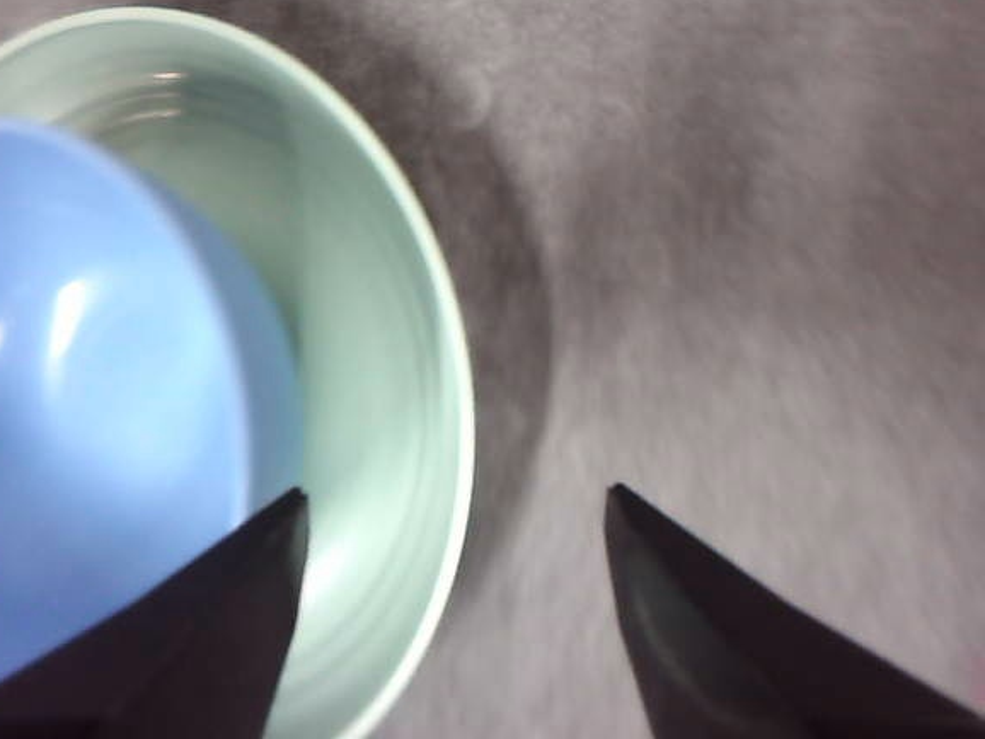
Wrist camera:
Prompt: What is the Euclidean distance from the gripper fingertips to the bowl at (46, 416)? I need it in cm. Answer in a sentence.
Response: The distance separating the bowl at (46, 416) from the fingertips is 16.9 centimetres.

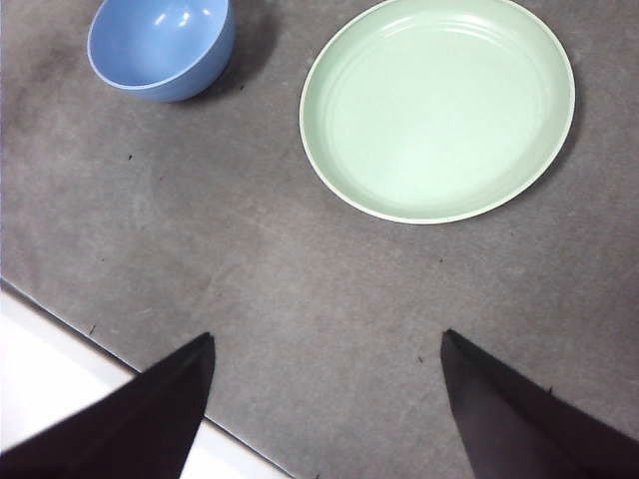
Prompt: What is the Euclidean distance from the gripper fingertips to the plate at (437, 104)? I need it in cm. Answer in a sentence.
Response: The distance separating the plate from the fingertips is 28.8 centimetres.

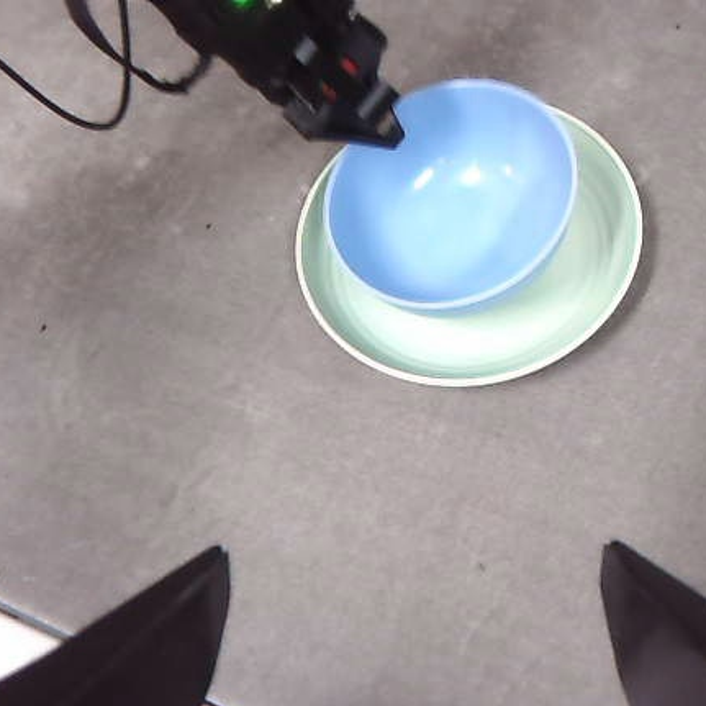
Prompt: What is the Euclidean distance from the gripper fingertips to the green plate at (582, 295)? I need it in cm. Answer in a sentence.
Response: The distance separating the green plate from the fingertips is 32.8 centimetres.

